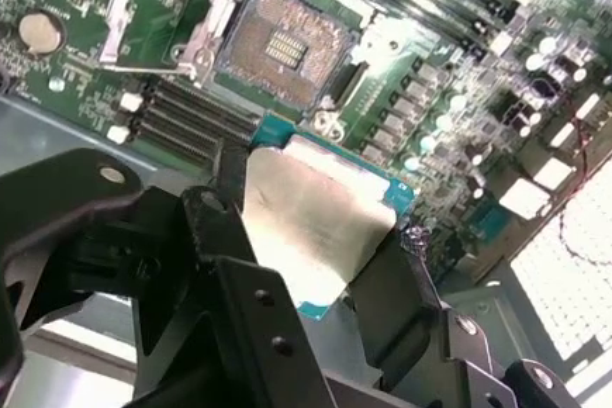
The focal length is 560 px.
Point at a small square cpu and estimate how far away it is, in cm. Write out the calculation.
Position in the image: (284, 48)
Opposite edges: (236, 22), (335, 70)
Size in pixels = sqrt((335 - 236)**2 + (70 - 22)**2) = 110 px
Actual size ~ 5.6 cm
Distance from the camera = focal length * actual size / size in pixels = 560 * 5.6 / 110 = 28.5 cm
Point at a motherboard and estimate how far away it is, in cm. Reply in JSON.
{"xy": [412, 37], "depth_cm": 28.0}
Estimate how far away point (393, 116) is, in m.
0.30
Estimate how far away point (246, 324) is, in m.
0.08
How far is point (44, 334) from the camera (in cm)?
19.6
